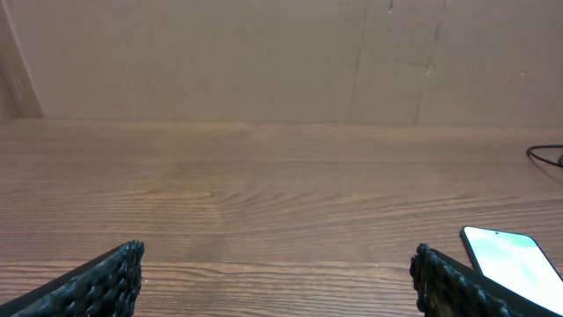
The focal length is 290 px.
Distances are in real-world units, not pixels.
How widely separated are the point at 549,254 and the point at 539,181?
17.7cm

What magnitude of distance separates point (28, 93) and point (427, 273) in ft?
2.559

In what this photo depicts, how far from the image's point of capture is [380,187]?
0.418 metres

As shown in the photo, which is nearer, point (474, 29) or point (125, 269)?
point (125, 269)

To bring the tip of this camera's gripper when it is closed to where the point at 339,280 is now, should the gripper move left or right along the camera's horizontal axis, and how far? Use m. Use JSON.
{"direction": "right", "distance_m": 0.058}

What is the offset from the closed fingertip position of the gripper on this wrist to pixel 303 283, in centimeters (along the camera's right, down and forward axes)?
(2.1, 8.8, 18.4)

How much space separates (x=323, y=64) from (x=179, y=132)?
0.317m

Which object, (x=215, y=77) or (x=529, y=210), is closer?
(x=529, y=210)

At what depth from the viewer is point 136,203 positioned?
0.380 m

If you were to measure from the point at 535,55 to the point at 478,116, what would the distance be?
0.478 ft

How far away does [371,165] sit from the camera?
0.471 metres

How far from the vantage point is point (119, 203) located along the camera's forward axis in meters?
0.378

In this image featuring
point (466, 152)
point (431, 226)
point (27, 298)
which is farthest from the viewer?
point (466, 152)

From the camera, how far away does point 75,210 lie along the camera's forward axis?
365 mm

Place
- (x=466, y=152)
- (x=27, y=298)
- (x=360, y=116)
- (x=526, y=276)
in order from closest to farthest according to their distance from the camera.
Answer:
(x=27, y=298) → (x=526, y=276) → (x=466, y=152) → (x=360, y=116)

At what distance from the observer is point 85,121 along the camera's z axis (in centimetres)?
60.9

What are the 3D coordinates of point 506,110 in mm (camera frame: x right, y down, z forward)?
(486, -105, 612)

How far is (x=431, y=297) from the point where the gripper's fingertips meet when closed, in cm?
4.9

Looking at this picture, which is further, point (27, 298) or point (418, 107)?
point (418, 107)

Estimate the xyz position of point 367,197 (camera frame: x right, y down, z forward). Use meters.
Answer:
(0.119, 0.054, 0.399)

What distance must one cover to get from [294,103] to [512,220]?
16.19 inches

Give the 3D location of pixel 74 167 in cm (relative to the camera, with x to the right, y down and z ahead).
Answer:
(-33.2, 1.4, 45.2)

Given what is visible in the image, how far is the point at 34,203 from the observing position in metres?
0.376

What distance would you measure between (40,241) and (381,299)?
373 mm

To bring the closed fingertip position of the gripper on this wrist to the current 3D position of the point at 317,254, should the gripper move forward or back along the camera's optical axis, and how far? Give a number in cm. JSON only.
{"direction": "forward", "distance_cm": 21.6}

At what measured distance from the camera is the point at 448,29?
537 millimetres

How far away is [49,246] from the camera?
314 millimetres
